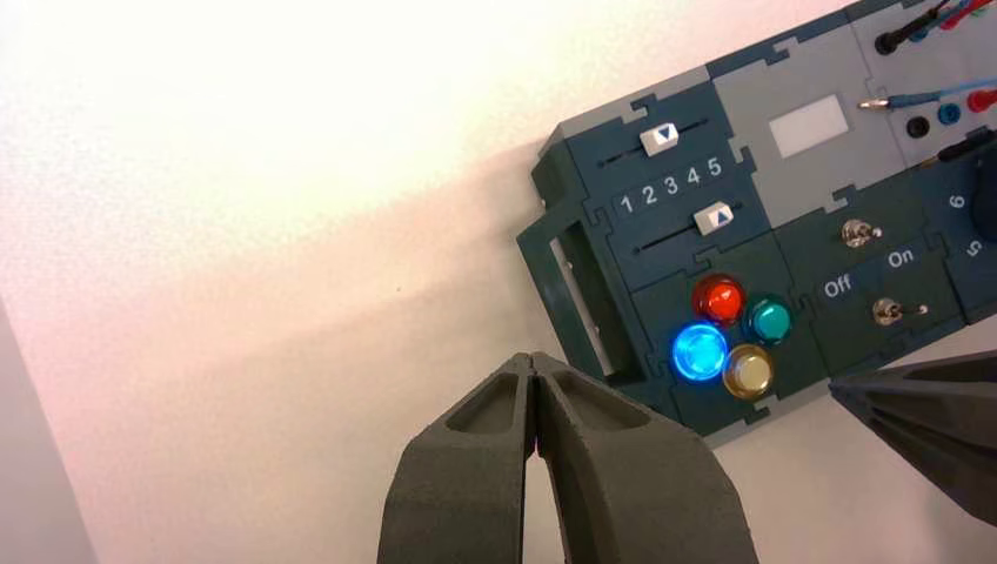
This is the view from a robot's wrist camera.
Q: Confirm or deny: the blue button near x=700, y=350 is wider than 2 cm.
A: yes
Q: What depth does the camera see the blue button near x=700, y=350 at in centimeters?
A: about 30.0 cm
